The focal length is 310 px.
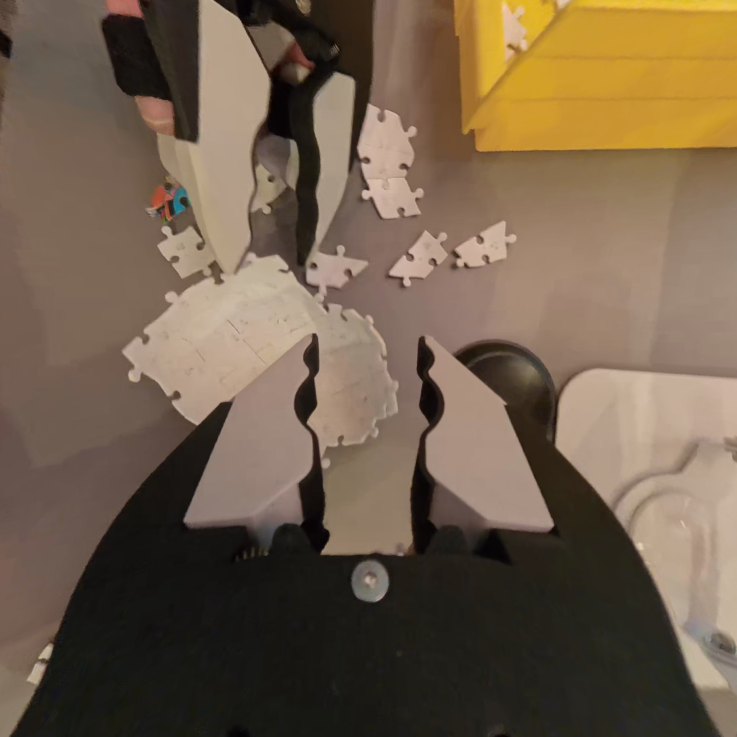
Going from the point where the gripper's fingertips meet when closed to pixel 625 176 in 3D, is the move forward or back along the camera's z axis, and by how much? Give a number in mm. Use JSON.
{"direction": "forward", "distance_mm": 72}

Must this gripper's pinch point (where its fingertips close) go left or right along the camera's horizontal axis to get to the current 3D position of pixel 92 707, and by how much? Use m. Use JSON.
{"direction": "left", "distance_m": 0.034}

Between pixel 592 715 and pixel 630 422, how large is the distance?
0.806 ft

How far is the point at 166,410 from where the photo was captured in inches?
8.30

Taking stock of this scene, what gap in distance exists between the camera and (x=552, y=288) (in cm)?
22.3

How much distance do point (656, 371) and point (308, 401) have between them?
0.263m

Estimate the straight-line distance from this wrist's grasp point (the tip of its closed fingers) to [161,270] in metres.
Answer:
0.161

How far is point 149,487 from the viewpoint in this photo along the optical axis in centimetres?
6.8

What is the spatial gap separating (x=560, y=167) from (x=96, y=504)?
39.8 cm

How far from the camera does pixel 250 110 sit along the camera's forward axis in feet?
0.394

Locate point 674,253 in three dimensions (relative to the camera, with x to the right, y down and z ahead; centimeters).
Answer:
(22.4, -8.4, 22.6)

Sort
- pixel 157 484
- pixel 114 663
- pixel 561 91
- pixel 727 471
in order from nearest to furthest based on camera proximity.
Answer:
pixel 114 663 → pixel 157 484 → pixel 561 91 → pixel 727 471

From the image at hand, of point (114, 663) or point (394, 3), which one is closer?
point (114, 663)

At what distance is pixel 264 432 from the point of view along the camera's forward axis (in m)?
0.082

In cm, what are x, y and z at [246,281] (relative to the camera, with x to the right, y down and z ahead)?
(-7.0, -5.0, 17.8)

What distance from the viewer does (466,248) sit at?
0.216 meters

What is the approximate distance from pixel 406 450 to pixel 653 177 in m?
0.267

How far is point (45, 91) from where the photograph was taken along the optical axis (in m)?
0.204

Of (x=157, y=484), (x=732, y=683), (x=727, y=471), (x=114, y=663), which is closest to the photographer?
(x=114, y=663)

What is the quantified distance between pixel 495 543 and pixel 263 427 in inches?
2.40

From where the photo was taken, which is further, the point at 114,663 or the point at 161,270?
the point at 161,270

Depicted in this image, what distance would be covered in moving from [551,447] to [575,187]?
0.761 ft

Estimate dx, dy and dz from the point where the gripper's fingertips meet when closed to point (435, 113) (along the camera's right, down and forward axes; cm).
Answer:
(4.7, -16.5, 6.5)

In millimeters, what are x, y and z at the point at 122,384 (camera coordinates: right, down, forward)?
(-166, 11, 209)

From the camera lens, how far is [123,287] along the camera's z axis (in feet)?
0.684

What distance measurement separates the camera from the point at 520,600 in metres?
0.048

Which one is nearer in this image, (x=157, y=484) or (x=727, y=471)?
(x=157, y=484)
